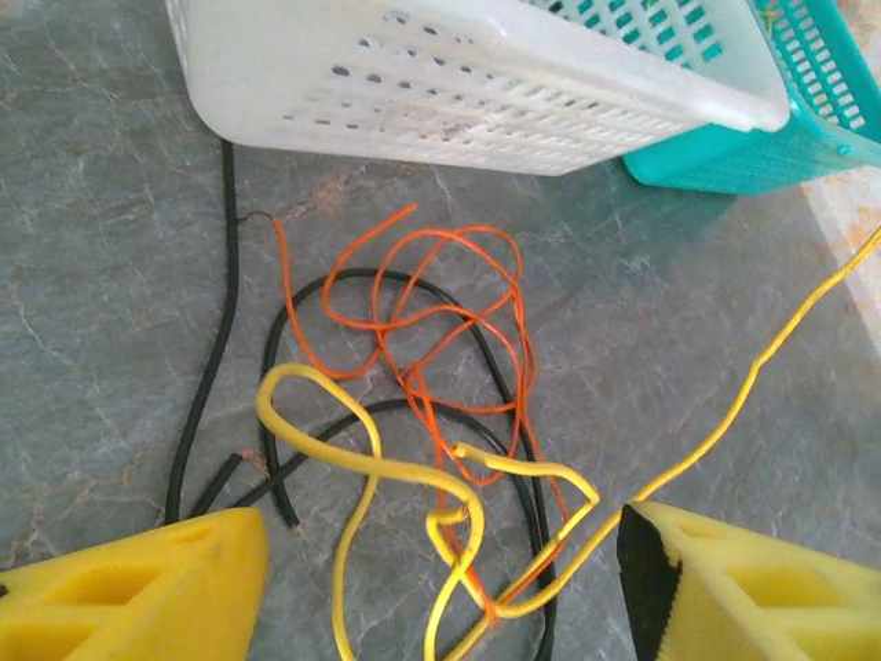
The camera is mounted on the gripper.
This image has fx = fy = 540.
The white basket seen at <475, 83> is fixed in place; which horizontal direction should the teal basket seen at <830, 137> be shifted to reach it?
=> Left
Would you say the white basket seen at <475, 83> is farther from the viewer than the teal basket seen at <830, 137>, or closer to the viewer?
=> Closer
